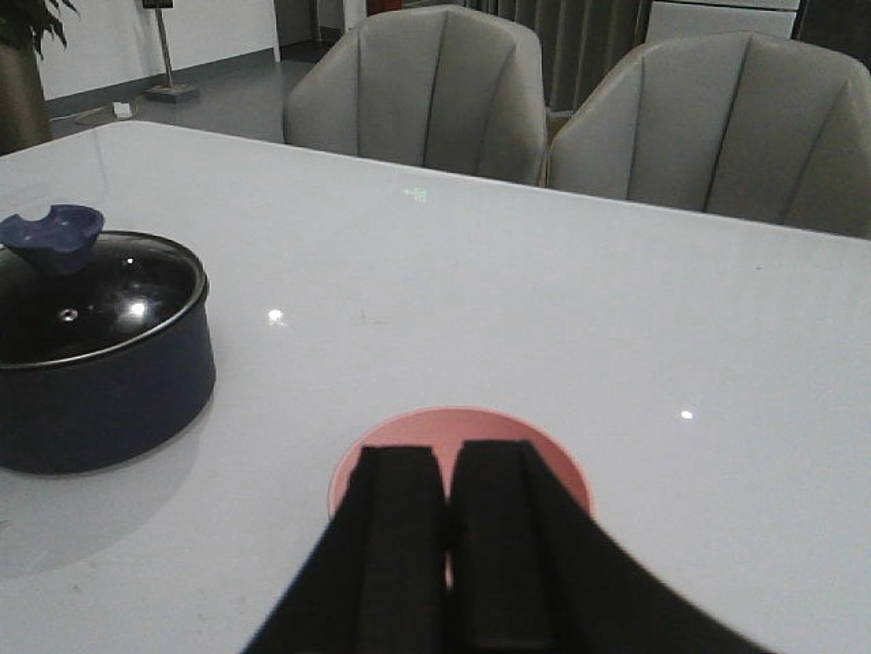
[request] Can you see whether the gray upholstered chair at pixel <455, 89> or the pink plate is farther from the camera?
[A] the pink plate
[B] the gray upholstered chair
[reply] B
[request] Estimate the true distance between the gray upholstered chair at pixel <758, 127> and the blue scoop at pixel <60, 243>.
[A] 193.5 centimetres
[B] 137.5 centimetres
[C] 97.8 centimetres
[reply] C
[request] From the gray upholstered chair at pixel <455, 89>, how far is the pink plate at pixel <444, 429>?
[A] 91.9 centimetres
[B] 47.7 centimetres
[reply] A
